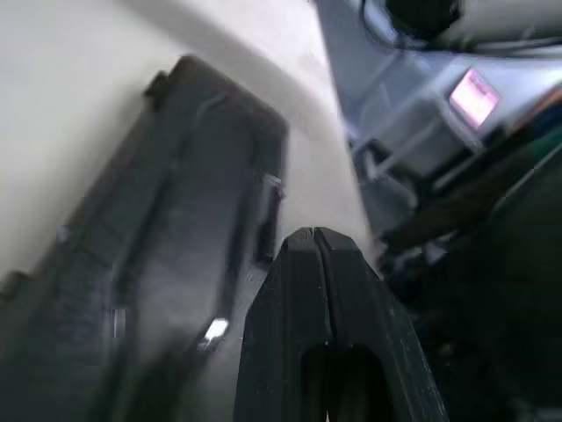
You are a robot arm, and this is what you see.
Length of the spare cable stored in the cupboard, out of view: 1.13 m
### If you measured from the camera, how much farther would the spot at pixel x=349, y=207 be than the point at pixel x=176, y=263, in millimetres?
166

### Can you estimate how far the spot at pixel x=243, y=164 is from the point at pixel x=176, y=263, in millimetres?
77

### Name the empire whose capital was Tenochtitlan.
The Aztec Empire

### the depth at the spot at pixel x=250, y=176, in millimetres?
193

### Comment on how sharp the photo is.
The photo is quite blurry, especially in the background.

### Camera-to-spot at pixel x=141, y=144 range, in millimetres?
152

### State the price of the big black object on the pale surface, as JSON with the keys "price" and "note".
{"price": null, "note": "The price can't be told from the photo."}

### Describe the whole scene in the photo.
A large black object that looks like a plastic case lies on a pale surface at the left, with the dark gripper reaching in from the bottom. To the right, past the edge of the surface, are dark, indistinct shapes and a small glowing pinkish rectangle in the blurry background.

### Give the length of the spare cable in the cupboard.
1.13 m

